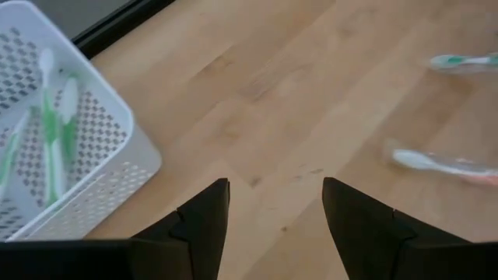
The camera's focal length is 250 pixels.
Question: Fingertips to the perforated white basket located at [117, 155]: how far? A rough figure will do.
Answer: Approximately 117 millimetres.

